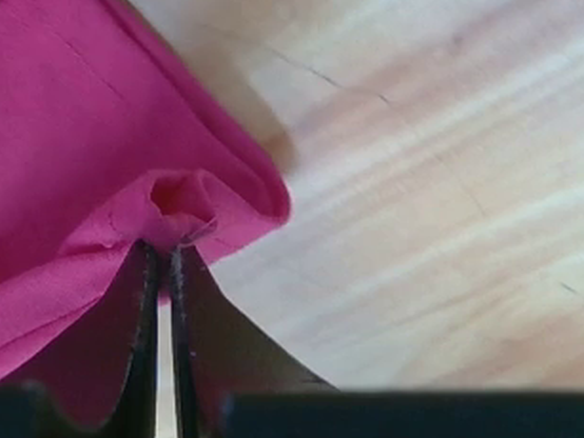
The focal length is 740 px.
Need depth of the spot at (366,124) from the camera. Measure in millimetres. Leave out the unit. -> 178
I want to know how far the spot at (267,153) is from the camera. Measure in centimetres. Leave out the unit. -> 18.1
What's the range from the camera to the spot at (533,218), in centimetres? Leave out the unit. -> 19.3
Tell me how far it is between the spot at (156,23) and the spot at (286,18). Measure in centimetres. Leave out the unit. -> 2.9
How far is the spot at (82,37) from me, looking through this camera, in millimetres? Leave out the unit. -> 160
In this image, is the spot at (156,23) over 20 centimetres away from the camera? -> No.
